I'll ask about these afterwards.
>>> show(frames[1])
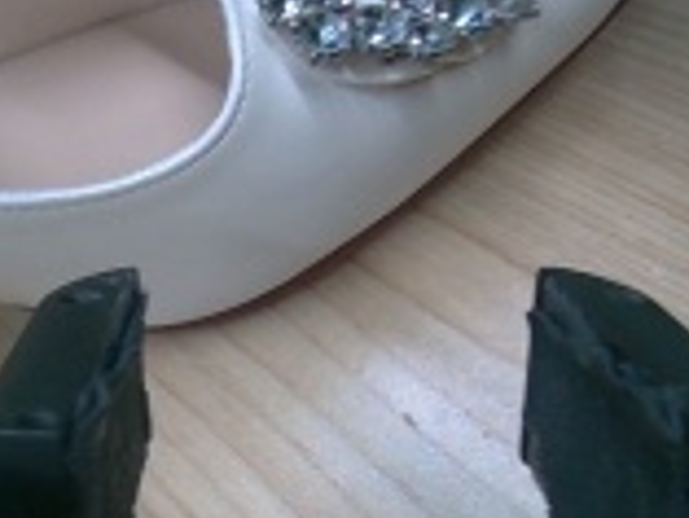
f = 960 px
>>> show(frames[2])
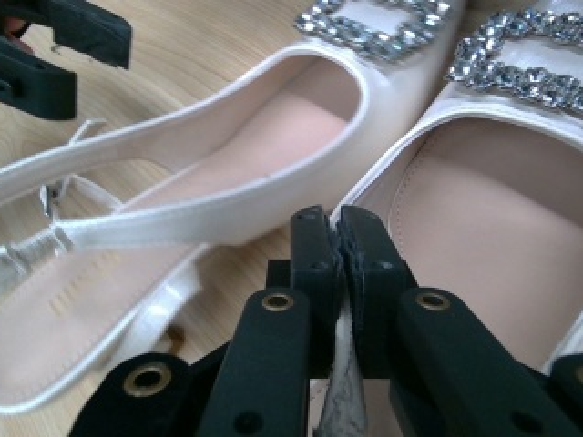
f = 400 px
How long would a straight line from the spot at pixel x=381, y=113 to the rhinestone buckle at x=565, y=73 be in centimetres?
5.5
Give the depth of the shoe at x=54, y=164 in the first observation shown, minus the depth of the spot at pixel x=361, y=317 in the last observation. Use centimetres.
9.6
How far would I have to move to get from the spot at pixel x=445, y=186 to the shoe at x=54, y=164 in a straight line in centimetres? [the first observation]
7.2
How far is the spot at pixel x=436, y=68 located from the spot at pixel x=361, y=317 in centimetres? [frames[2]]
11.3
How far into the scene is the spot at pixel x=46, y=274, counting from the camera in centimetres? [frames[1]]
14.1
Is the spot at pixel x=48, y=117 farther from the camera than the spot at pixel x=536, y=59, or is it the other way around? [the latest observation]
spot at pixel x=48, y=117
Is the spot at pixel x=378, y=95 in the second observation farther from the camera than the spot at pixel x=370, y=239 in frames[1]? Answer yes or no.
no
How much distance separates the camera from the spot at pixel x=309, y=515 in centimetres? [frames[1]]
14.5
